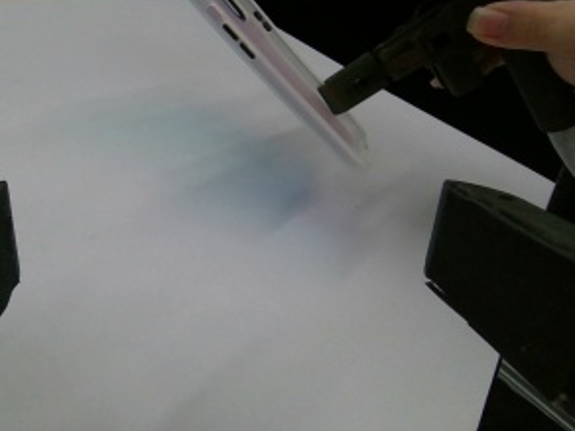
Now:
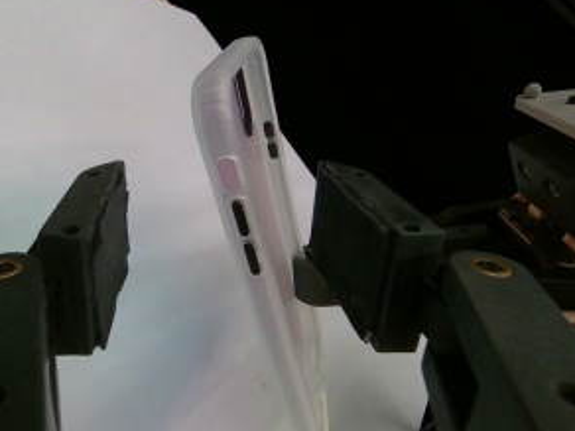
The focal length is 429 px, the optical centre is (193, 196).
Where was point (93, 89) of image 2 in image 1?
[159, 57]
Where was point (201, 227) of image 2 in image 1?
[271, 122]
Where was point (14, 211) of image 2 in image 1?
[133, 126]
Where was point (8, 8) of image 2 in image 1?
[86, 26]
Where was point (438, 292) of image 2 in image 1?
on the gripper
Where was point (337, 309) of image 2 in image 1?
[418, 162]
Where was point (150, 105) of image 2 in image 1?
[204, 58]
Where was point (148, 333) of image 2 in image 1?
[249, 180]
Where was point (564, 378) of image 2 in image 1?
on the gripper
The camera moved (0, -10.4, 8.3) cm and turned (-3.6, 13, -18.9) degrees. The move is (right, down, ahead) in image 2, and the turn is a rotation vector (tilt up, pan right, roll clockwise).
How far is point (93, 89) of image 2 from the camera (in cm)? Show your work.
Same point in image 1: (159, 57)
Lens distortion: small
With the camera's turn undone = (159, 57) rotated by (3.6, -13, 18.9) degrees = (113, 2)
Disparity in y = 2 − 89 = -87 px
Pixels from centre = 2 − 196 = -194 px
Depth = (focal length × move down − pixels from centre × move ahead) / disparity = (429 × (-10.4) − (-194) × 8.3) / (-87) = (-4461.6 − (-1610.2)) / (-87) = -2851.4 / (-87) = 32.8 cm
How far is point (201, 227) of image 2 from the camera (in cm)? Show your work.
Same point in image 1: (271, 122)
Lens distortion: small
With the camera's turn undone = (271, 122) rotated by (3.6, -13, 18.9) degrees = (199, 109)
Disparity in y = 109 − 227 = -118 px
Pixels from centre = 109 − 196 = -87 px
Depth = (focal length × move down − pixels from centre × move ahead) / disparity = (429 × (-10.4) − (-87) × 8.3) / (-118) = (-4461.6 − (-722.1)) / (-118) = -3739.5 / (-118) = 31.7 cm
